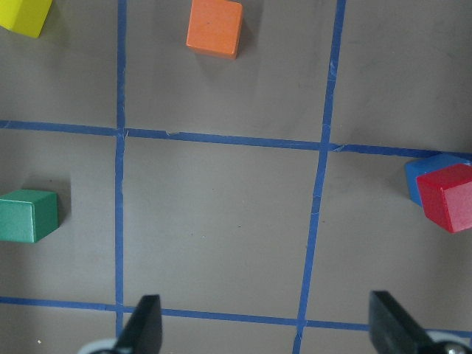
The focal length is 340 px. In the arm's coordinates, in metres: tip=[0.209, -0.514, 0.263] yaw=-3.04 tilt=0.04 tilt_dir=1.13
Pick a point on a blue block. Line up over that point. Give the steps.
Blue block: pixel (418, 167)
Where the gripper would land: (252, 191)
Error right in the image ≈ 0.189 m
Error up in the image ≈ 0.029 m
Image right, in the arm's axes = (cos(yaw), sin(yaw)) = (cos(-3.04), sin(-3.04)) = (-0.995, -0.101)
Image up, in the arm's axes = (-sin(yaw), cos(yaw)) = (0.101, -0.995)
Move = error right × image right + error up × image up = 0.189 × (-0.995, -0.101) + 0.029 × (0.101, -0.995) = (-0.185, -0.048) m
Target = tip + move = (0.209, -0.514) + (-0.185, -0.048) = (0.024, -0.562) m
Length of the move = √((-0.185)² + (-0.048)²) = 0.191 m
Lined up already (within 0.02 m)? 0.191 ≥ 0.02, so no
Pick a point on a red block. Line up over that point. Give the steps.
Red block: pixel (446, 187)
Where the gripper would land: (252, 191)
Error right in the image ≈ 0.184 m
Error up in the image ≈ 0.018 m
Image right, in the arm's axes = (cos(yaw), sin(yaw)) = (cos(-3.04), sin(-3.04)) = (-0.995, -0.101)
Image up, in the arm's axes = (-sin(yaw), cos(yaw)) = (0.101, -0.995)
Move = error right × image right + error up × image up = 0.184 × (-0.995, -0.101) + 0.018 × (0.101, -0.995) = (-0.181, -0.036) m
Target = tip + move = (0.209, -0.514) + (-0.181, -0.036) = (0.028, -0.550) m
Length of the move = √((-0.181)² + (-0.036)²) = 0.185 m
Lined up already (within 0.02 m)? 0.185 ≥ 0.02, so no
